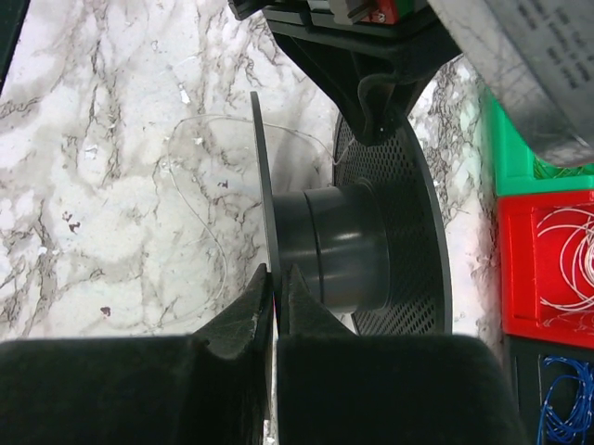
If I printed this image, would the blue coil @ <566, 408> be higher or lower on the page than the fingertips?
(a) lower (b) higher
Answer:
a
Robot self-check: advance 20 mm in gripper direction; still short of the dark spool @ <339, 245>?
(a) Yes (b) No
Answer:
a
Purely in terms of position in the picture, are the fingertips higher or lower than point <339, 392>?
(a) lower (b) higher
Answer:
b
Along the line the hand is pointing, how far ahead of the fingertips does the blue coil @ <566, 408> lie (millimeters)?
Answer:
5 mm
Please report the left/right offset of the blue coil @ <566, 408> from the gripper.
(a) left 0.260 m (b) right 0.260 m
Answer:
b
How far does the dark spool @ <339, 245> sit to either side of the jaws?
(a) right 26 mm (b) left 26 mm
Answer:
a
